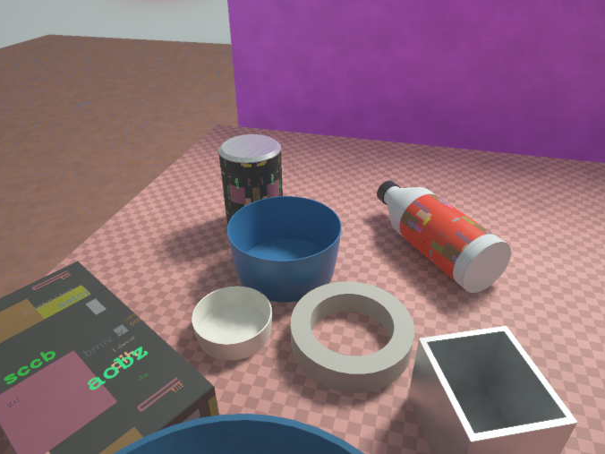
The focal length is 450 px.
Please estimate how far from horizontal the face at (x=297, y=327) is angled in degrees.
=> 0
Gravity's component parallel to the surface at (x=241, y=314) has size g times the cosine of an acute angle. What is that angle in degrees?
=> 90
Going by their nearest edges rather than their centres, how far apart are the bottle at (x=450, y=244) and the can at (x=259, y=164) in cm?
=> 12.3
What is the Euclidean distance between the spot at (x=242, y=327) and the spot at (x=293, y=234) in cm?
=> 15.2
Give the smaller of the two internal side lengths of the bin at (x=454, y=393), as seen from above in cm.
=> 6.2
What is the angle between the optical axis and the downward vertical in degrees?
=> 55
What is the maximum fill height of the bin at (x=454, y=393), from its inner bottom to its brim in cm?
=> 6.6
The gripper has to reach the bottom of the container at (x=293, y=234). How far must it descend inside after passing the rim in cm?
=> 5.6
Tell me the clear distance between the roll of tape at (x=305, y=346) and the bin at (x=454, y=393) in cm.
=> 1.7
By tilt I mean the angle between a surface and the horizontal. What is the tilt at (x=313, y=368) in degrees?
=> 90
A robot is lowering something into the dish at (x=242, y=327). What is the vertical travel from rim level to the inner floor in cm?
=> 2.2
